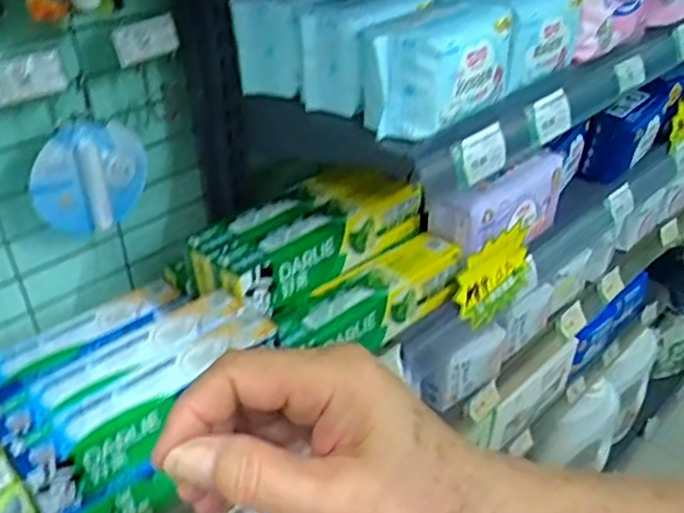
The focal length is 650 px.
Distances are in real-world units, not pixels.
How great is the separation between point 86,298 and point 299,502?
571mm

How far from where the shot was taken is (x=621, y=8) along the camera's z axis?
0.686 metres

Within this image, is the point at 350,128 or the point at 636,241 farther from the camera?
the point at 636,241

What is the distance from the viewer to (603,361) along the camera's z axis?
1.221m

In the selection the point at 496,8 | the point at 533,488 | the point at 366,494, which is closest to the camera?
the point at 366,494

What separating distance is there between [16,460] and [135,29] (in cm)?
38.6

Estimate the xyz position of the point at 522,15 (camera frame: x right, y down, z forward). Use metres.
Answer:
(0.157, -0.208, 0.570)

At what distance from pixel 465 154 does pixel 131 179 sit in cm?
31.6

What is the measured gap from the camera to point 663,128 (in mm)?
949

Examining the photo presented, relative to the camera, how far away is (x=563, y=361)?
1066mm

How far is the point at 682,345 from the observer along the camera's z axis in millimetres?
1744

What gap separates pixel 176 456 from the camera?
0.235m

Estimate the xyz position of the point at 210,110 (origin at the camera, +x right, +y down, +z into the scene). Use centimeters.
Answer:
(-13.5, -15.0, 67.4)

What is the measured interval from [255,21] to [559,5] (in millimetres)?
281

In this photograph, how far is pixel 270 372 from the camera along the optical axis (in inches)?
9.27

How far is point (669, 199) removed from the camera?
1.156 meters

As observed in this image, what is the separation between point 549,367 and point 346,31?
71.3cm

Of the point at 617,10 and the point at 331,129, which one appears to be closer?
the point at 331,129

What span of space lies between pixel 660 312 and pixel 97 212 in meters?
1.226

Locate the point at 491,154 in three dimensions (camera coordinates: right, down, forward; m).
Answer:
(0.131, -0.089, 0.572)

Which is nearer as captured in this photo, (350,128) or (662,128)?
(350,128)

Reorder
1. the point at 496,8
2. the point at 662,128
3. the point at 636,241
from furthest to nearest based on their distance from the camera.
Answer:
the point at 636,241
the point at 662,128
the point at 496,8

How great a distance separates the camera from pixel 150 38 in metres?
0.604
